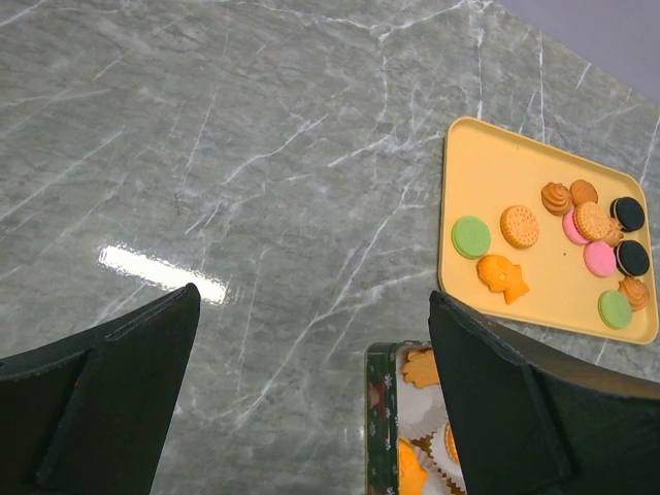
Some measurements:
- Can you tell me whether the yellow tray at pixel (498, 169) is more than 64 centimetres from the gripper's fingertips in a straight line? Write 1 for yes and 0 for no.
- 0
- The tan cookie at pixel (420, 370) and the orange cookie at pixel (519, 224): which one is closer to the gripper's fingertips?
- the tan cookie
